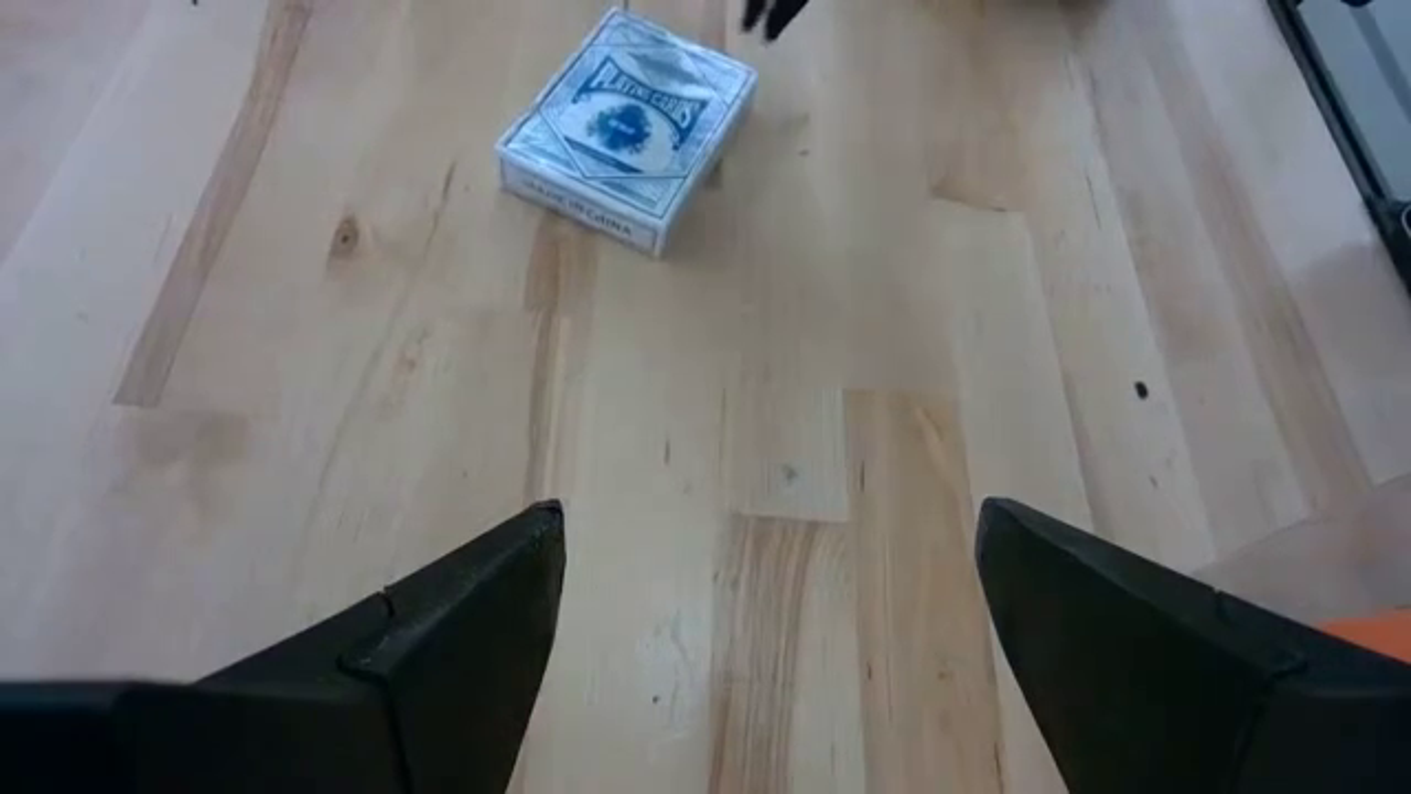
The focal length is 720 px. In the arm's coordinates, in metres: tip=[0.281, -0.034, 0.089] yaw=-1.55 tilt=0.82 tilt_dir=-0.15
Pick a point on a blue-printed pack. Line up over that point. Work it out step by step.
Blue-printed pack: pixel (609, 151)
Going straight down, the gripper lands at: (682, 631)
Error right in the picture ~ -0.032 m
Error up in the picture ~ 0.158 m
Picture right, in the arm's axes = (cos(yaw), sin(yaw)) = (cos(-1.55), sin(-1.55)) = (0.021, -1.000)
Picture up, in the arm's axes = (-sin(yaw), cos(yaw)) = (1.000, 0.021)
Move = error right * picture right + error up * picture up = -0.032 * (0.021, -1.000) + 0.158 * (1.000, 0.021) = (0.157, 0.035) m
Target = tip + move = (0.281, -0.034) + (0.157, 0.035) = (0.438, 0.001) m
Length of the move = sqrt(0.157**2 + 0.035**2) = 0.161 m
Already lined up (within 0.02 m)? 0.161 >= 0.02, so no
